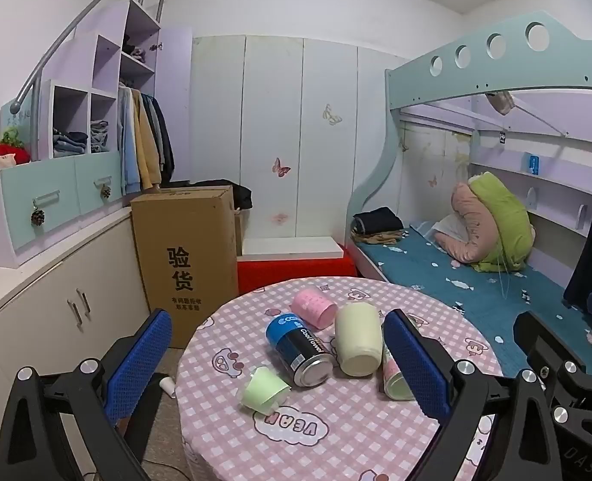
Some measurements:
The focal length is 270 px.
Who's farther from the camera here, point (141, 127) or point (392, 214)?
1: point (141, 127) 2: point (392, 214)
2
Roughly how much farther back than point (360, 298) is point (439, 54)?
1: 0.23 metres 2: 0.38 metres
2
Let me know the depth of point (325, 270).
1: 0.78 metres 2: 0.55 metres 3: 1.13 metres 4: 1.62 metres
4
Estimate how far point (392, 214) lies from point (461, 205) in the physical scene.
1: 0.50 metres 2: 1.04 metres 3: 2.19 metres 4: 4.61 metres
1
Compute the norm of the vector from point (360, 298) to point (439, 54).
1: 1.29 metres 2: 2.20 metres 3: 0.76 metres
1
